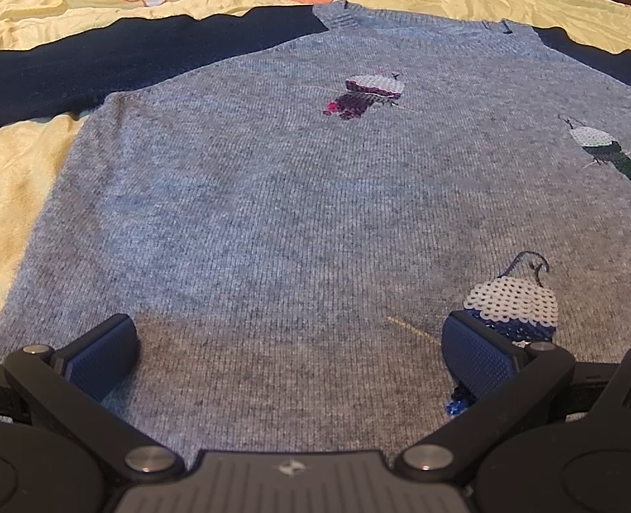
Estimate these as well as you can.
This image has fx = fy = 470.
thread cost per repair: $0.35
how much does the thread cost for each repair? $0.35 per repair
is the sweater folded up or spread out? it's spread out flat.
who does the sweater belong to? can't tell from the photo
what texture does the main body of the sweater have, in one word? ribbed
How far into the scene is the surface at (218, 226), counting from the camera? Roughly 0.180 m.
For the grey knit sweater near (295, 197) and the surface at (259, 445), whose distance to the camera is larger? The grey knit sweater near (295, 197).
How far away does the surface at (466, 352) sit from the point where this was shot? Roughly 0.122 m.
